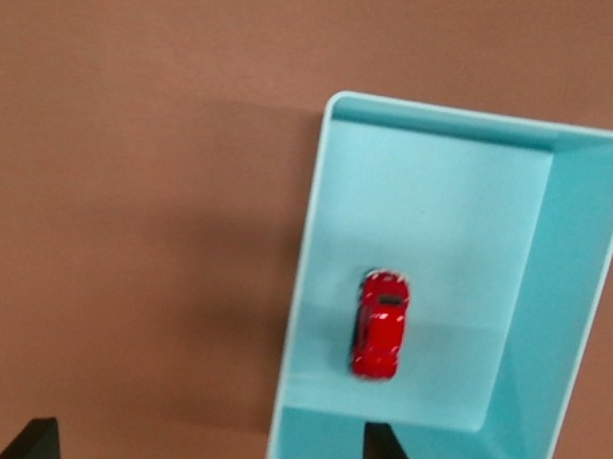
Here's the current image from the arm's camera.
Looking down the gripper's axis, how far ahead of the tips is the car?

Roughly 0.309 m

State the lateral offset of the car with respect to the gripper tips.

0.137 m to the right

